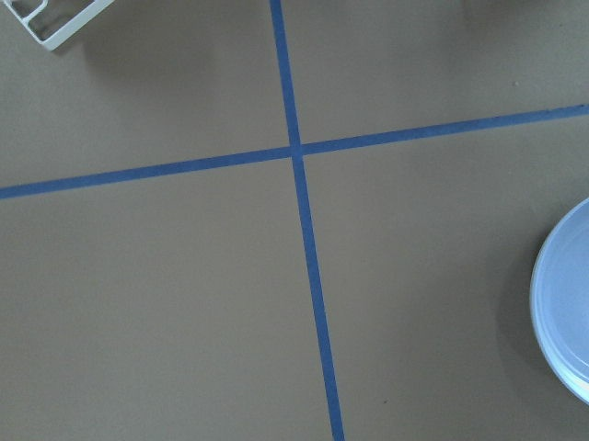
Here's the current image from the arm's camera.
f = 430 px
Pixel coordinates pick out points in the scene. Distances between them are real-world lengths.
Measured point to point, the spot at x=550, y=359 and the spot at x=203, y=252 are 305 millimeters apart.
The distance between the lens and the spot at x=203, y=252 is 375 millimeters.
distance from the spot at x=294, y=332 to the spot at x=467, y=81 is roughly 273 millimeters
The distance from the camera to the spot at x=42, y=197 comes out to 374 millimeters.
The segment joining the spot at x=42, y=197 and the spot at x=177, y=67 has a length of 164 millimeters.
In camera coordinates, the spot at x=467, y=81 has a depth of 387 millimeters.
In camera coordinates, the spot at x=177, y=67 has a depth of 382 millimeters.
